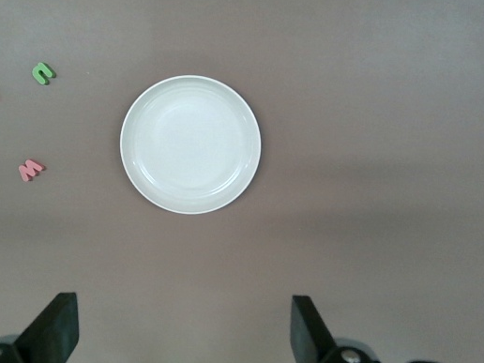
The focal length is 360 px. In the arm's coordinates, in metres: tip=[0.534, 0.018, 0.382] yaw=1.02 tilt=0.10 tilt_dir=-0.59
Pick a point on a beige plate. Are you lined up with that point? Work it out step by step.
Beige plate: pixel (191, 144)
Where the gripper would land: (202, 157)
Offset right in the image ≈ -0.015 m
Offset up in the image ≈ 0.019 m
Image right, in the arm's axes = (cos(yaw), sin(yaw)) = (cos(1.02), sin(1.02)) = (0.523, 0.852)
Image up, in the arm's axes = (-sin(yaw), cos(yaw)) = (-0.852, 0.523)
Move = offset right * image right + offset up * image up = -0.015 * (0.523, 0.852) + 0.019 * (-0.852, 0.523) = (-0.024, -0.003) m
Goal = tip + move = (0.534, 0.018) + (-0.024, -0.003) = (0.510, 0.015) m
Length of the move = sqrt((-0.024)^2 + (-0.003)^2) = 0.024 m
Lined up (within 0.02 m)? 0.024 >= 0.02, so no
